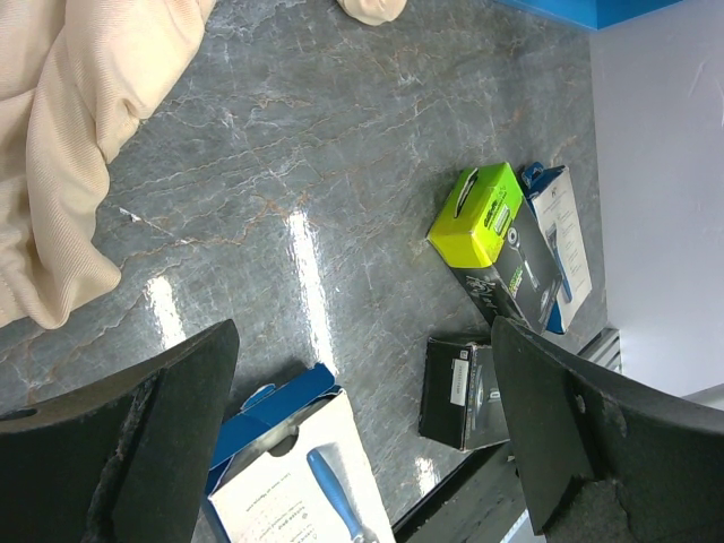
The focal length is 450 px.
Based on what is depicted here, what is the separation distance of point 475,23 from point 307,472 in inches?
18.81

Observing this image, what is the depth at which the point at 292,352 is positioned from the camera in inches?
12.98

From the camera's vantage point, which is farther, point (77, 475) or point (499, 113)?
point (499, 113)

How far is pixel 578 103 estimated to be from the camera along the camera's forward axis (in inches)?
26.89

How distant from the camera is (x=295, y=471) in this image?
0.296m

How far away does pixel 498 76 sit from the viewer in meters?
0.519

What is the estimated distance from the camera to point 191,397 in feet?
0.363

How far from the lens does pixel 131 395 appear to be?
0.085 metres

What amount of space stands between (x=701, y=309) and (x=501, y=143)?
48.9 centimetres

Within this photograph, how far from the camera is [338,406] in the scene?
1.050ft

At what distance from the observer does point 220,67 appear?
285 mm

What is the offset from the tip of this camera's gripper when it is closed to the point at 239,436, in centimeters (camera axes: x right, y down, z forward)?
(-7.8, 8.2, 12.2)

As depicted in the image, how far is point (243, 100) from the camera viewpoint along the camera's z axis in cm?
29.7

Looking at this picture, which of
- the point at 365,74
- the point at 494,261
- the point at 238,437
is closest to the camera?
the point at 238,437

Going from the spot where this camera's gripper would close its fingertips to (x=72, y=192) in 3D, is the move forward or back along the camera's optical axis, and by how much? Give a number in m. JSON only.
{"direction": "forward", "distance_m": 0.061}

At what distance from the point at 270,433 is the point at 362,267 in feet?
0.496

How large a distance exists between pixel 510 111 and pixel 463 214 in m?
0.207

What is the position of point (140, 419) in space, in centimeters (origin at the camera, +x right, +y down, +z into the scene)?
(-4.5, 2.9, 8.6)

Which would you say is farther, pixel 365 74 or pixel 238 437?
pixel 365 74

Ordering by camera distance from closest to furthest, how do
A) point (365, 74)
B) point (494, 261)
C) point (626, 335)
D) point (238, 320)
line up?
point (238, 320)
point (365, 74)
point (494, 261)
point (626, 335)

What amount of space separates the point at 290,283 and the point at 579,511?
263 millimetres

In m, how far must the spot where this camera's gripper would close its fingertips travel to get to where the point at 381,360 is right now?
0.253

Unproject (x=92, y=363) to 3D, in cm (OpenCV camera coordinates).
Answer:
(-15.1, 4.9, 24.0)

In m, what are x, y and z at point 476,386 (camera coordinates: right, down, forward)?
(0.100, 0.104, 0.408)

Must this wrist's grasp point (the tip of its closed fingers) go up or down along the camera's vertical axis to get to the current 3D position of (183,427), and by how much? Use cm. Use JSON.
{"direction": "down", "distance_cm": 1.8}

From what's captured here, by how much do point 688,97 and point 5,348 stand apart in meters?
0.851
